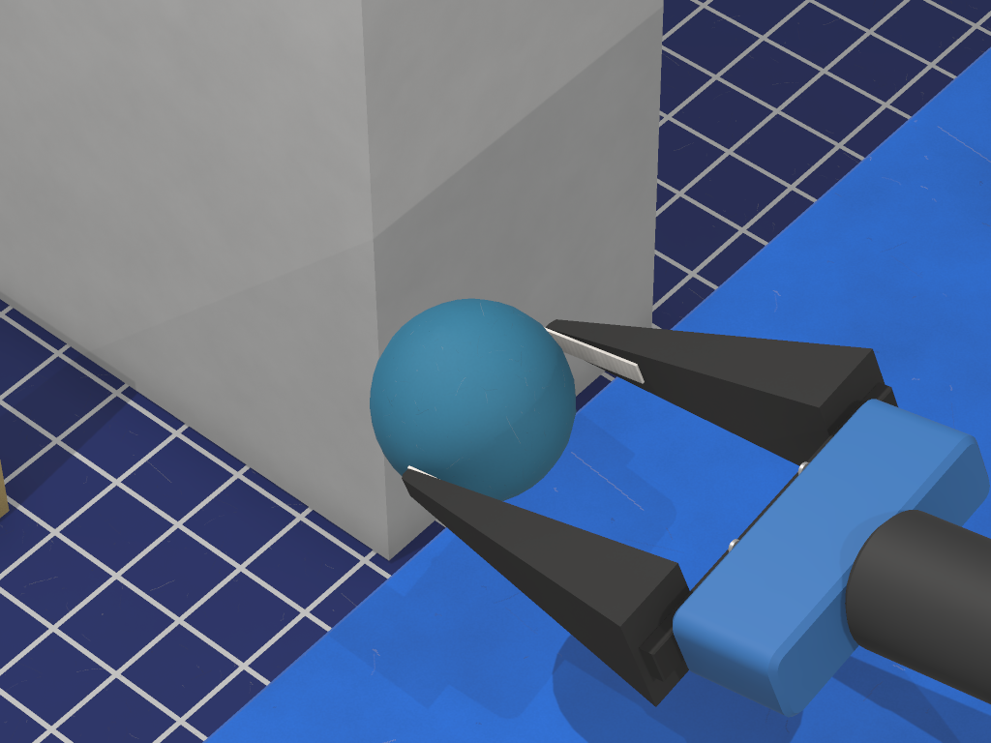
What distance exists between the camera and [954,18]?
2.521 m

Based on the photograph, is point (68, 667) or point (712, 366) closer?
point (712, 366)

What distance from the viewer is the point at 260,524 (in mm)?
2197

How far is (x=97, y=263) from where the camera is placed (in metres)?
2.204

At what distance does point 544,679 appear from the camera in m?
1.176

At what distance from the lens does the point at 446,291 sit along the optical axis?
80.98 inches

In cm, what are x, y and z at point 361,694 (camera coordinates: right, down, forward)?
(-4.6, 11.0, 117.3)

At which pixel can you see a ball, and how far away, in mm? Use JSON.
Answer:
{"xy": [474, 398], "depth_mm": 1075}

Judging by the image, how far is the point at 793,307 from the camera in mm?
1295

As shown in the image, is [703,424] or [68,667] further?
[68,667]

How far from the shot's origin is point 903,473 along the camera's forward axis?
3.296 feet

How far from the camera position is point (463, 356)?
3.537 feet

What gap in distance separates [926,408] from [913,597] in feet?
0.993

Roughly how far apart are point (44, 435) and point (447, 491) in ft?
3.976

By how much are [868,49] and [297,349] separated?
0.607 metres

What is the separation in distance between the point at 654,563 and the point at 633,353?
0.336 feet

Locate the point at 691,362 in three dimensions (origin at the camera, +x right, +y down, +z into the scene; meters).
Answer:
(0.061, -0.003, 1.071)
